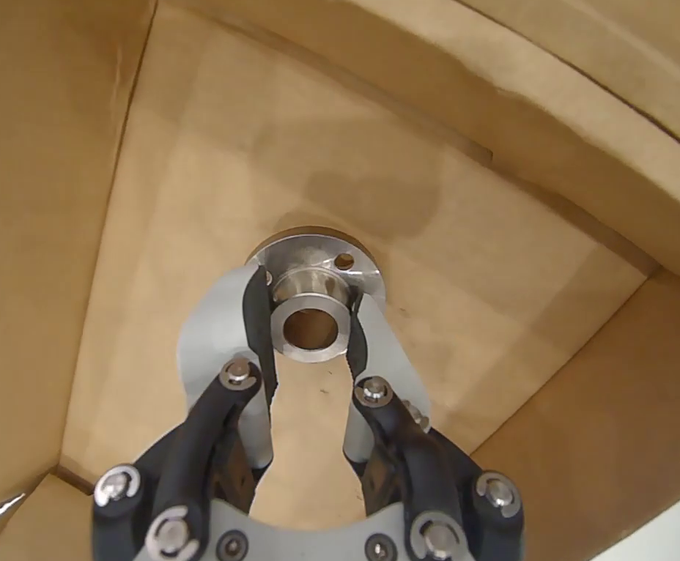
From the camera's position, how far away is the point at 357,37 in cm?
7.6

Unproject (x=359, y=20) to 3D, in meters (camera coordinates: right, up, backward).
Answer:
(0.004, 0.048, -0.067)

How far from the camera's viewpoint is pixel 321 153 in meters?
0.130

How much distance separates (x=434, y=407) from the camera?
0.516ft

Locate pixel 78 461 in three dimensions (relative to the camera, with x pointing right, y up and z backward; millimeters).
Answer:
(-179, -123, -210)

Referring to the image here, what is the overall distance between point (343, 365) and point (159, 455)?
3.71 inches

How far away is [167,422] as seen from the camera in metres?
0.185

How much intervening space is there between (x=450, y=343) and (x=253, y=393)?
93mm

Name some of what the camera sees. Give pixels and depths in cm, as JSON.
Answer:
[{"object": "shiny steel flanged bushing", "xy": [334, 351], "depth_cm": 12.9}]

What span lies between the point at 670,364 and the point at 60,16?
0.213 metres

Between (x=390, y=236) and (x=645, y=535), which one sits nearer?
(x=390, y=236)

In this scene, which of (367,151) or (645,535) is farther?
(645,535)

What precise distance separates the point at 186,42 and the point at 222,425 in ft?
0.431

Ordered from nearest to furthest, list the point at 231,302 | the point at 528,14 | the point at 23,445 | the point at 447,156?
1. the point at 528,14
2. the point at 231,302
3. the point at 447,156
4. the point at 23,445

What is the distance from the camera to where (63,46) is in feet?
0.338

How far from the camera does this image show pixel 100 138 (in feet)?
0.426

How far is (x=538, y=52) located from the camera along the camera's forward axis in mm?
60

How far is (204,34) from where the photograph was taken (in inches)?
4.80
